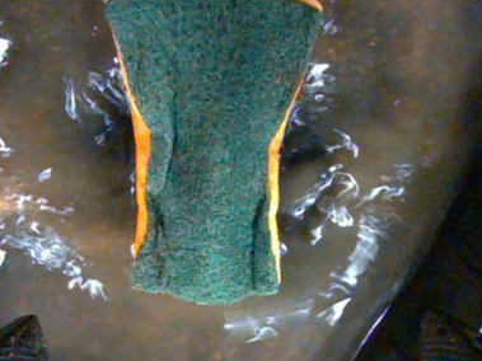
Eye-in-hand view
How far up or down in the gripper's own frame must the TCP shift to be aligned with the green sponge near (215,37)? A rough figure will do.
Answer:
6 centimetres up
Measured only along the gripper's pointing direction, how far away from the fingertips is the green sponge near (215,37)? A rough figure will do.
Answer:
4 centimetres
